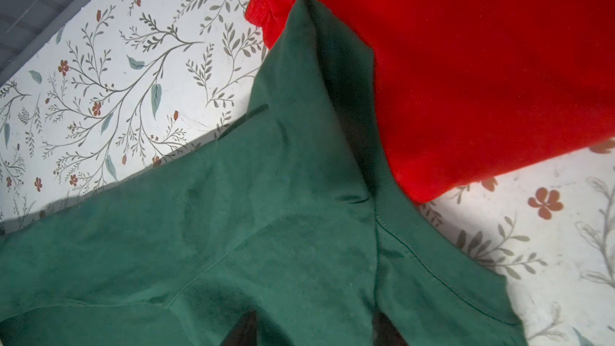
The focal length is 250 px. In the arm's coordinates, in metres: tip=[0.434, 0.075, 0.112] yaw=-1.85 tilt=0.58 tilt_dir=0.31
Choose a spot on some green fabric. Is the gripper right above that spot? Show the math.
Green fabric: pixel (276, 223)
Where the gripper would land: (353, 263)
Error right in the picture ≈ -0.056 m
Error up in the picture ≈ 0.025 m
Picture right, in the arm's axes = (cos(yaw), sin(yaw)) = (cos(-1.85), sin(-1.85)) = (-0.276, -0.961)
Picture up, in the arm's axes = (-sin(yaw), cos(yaw)) = (0.961, -0.276)
Move = error right · picture right + error up · picture up = -0.056 · (-0.276, -0.961) + 0.025 · (0.961, -0.276) = (0.039, 0.047) m
New position = tip + move = (0.434, 0.075) + (0.039, 0.047) = (0.473, 0.122) m
Length of the move = √(0.039² + 0.047²) = 0.061 m
Lined up (within 0.02 m)? 0.061 ≥ 0.02, so no
